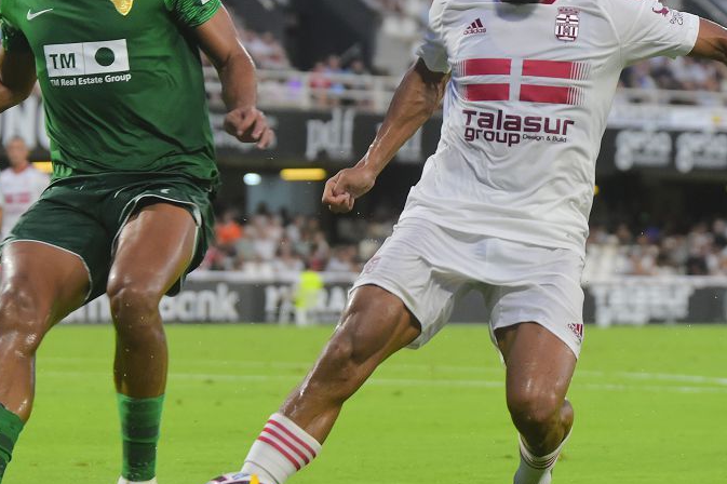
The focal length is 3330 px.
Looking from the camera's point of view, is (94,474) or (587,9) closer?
(587,9)

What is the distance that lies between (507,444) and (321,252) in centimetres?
4007

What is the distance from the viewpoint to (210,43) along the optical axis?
1235 cm

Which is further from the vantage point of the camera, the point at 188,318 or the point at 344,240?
the point at 344,240

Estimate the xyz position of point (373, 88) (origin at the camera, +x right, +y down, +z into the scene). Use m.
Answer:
(0.18, -2.86, 61.88)

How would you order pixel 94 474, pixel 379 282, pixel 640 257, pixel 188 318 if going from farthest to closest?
pixel 640 257 → pixel 188 318 → pixel 94 474 → pixel 379 282

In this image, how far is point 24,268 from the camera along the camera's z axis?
456 inches

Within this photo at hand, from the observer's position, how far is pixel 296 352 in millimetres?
38453

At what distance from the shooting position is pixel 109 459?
17.9 metres

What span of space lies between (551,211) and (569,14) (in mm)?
706

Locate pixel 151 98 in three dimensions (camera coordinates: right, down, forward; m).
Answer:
(-0.78, -0.53, 12.25)

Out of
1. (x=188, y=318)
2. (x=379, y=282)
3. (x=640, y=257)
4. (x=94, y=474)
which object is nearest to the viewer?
(x=379, y=282)

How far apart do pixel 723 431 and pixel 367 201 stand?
1986 inches

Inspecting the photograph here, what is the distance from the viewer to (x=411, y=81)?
1201cm

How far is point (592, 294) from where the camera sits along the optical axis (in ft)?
188

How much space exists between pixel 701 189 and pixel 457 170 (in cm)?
6833

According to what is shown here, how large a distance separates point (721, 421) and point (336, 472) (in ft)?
22.7

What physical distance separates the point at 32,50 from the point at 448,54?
1.67m

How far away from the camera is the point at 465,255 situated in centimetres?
1131

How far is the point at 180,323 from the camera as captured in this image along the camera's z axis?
51.1 meters

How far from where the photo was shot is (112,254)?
12.2m

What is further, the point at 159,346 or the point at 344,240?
the point at 344,240

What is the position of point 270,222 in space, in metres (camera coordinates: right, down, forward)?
(-1.68, -0.36, 60.34)
